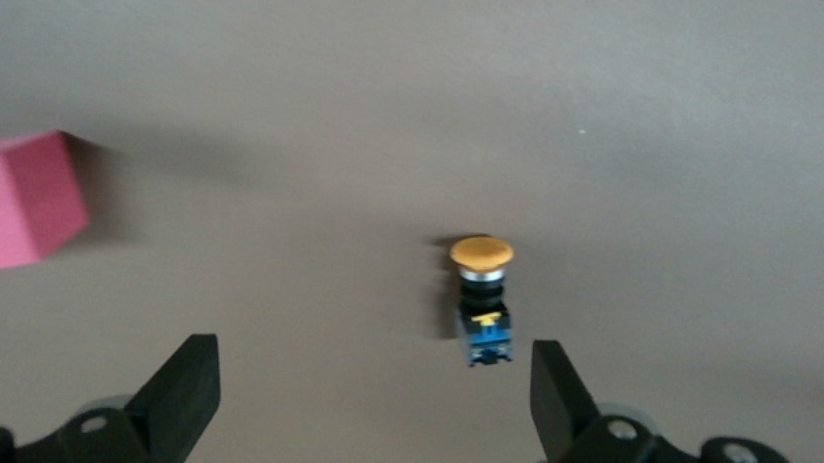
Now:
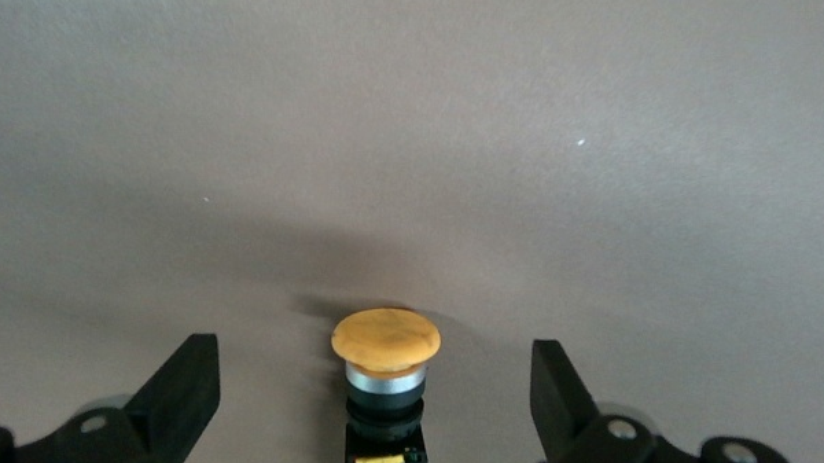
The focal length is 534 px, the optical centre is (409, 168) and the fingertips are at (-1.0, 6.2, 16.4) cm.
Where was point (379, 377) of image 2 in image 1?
[480, 272]
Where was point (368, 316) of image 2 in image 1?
[469, 242]
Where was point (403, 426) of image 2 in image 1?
[494, 298]
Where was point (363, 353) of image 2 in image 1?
[471, 260]
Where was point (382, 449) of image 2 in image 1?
[484, 311]
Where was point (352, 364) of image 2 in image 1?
[464, 267]
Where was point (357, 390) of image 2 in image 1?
[467, 280]
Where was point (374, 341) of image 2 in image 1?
[475, 254]
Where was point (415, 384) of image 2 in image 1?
[500, 276]
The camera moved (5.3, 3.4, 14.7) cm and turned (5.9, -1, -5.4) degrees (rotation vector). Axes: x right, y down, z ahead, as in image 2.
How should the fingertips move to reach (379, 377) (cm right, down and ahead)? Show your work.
Match in image 1: (480, 272)
Lens distortion: small
Without the rotation = (480, 272) rotated by (-5.9, 1, 5.4) degrees = (478, 338)
Disparity in x = 478 - 379 = 99 px
Pixels from centre = 478 - 409 = 69 px
Depth = (focal length * move right - pixels from centre * move ahead) / disparity = (534 * 5.3 - 69 * 14.7) / 99 = (2830.2 - 1014.3) / 99 = 1815.9 / 99 = 18.3 cm
Right of the camera = (x - centre x) * depth / focal length = (379 - 409) * 18.3 / 534 = -1.0 cm
Down from the camera = (y - centre y) * depth / focal length = (377 - 168) * 18.3 / 534 = 7.2 cm
From the fingertips = (right, down, depth) - fingertips = (-1.0, 7.2, 18.3) - (-1.0, 6.2, 16.4) = (0.0, 1.0, 1.9) cm
Would closing now pinch that exact spot? no
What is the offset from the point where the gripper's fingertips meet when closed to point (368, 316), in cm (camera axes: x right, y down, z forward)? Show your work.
Match in image 1: (469, 242)
Lens distortion: small
Without the rotation = (469, 242) rotated by (-5.9, 1, 5.4) degrees = (470, 305)
Disparity in x = 470 - 368 = 102 px
Pixels from centre = 470 - 409 = 61 px
Depth = (focal length * move right - pixels from centre * move ahead) / disparity = (534 * 5.3 - 61 * 14.7) / 102 = (2830.2 - 896.7) / 102 = 1933.5 / 102 = 19.0 cm
Right of the camera = (x - centre x) * depth / focal length = (368 - 409) * 19.0 / 534 = -1.5 cm
Down from the camera = (y - centre y) * depth / focal length = (316 - 168) * 19.0 / 534 = 5.3 cm
From the fingertips = (right, down, depth) - fingertips = (-1.5, 5.3, 19.0) - (-1.0, 6.2, 16.4) = (-0.5, -0.9, 2.6) cm
Would closing now pinch that exact spot? no
